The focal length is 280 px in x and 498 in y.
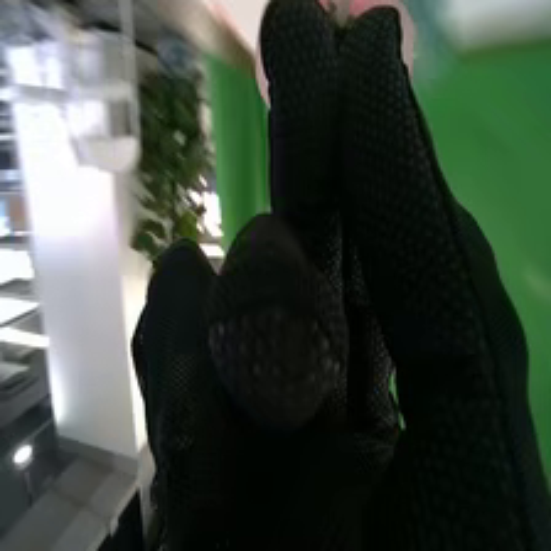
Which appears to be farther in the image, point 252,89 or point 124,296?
point 124,296

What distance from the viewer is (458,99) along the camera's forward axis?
3.199ft

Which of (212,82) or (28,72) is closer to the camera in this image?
(212,82)

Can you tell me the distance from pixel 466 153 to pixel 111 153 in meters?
2.536

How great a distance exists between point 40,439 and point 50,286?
926mm

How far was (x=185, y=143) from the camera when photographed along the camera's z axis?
275.9 centimetres

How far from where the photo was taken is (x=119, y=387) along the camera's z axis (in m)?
2.695

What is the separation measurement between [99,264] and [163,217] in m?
0.619

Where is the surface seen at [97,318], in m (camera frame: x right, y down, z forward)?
(-1.740, 0.243, 2.652)

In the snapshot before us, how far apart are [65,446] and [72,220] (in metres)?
1.381

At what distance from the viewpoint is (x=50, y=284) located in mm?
2701

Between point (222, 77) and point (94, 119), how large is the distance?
171.0cm

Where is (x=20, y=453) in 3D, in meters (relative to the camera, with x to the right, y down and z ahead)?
(-2.512, 0.991, 2.696)

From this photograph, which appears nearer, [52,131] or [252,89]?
[252,89]

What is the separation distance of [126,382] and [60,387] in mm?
793

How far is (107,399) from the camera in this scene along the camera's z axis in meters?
2.740

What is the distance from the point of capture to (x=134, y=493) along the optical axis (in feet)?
8.542

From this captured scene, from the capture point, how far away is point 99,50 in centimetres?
227.0

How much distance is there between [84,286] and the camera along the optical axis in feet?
8.642

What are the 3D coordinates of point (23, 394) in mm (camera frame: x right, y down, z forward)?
(-2846, 762, 3079)

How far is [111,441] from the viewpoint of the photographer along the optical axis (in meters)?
2.788
